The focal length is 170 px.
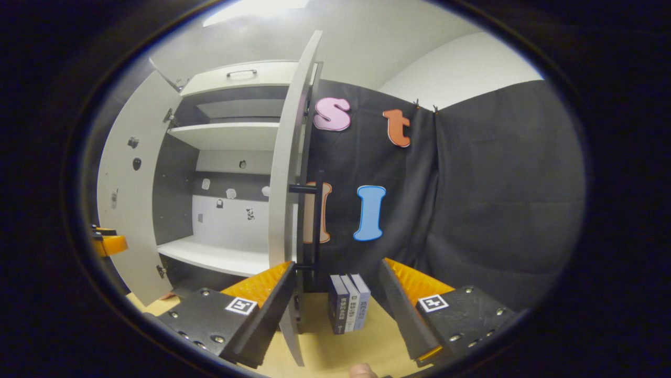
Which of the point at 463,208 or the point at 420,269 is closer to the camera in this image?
the point at 463,208

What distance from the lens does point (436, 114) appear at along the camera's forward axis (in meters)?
0.796

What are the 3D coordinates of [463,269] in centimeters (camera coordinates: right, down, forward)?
(55.9, 38.0, 50.1)

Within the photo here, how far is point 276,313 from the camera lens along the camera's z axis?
0.259ft

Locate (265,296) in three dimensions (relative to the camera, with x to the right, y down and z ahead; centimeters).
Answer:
(-4.6, 7.8, 8.3)

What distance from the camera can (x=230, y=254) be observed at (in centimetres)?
49.7

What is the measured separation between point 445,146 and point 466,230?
48.8cm

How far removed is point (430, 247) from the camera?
708mm

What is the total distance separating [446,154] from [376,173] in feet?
1.320

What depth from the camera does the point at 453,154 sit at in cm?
67.1

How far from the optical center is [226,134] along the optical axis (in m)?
0.426

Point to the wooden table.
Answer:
(335, 341)

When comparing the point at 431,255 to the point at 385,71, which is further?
the point at 385,71

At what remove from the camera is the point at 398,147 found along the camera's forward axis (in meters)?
0.793

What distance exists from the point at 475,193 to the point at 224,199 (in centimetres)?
108.0

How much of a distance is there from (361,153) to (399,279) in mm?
729

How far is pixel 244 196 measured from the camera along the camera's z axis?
24.58 inches

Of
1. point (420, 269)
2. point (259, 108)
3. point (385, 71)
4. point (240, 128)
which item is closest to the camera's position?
point (240, 128)
